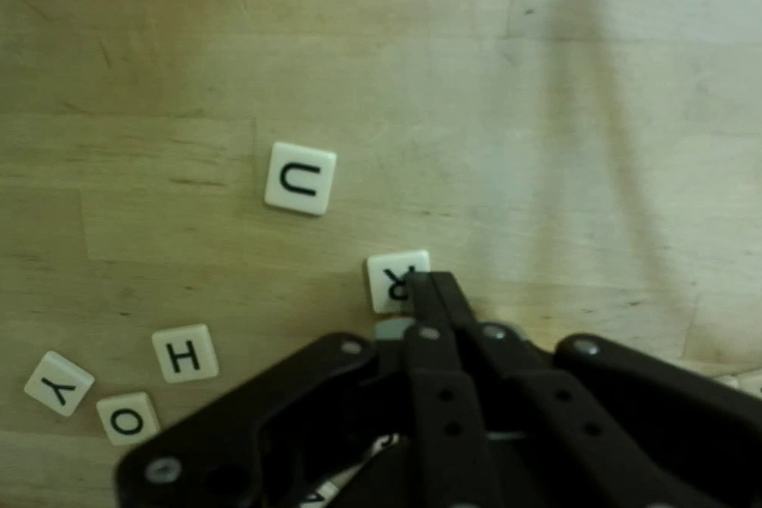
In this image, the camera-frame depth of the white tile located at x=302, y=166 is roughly 16.1 cm.
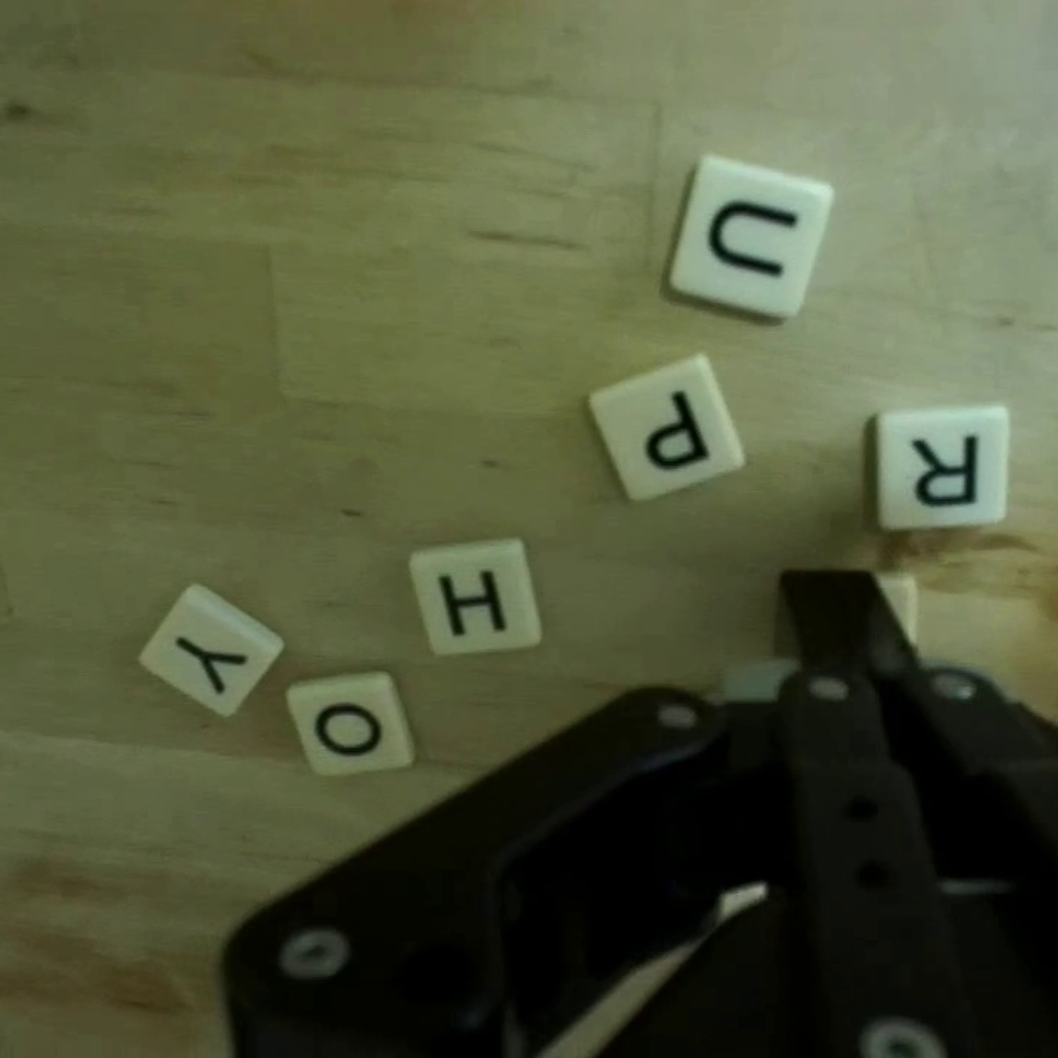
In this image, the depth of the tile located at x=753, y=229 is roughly 14.8 cm.
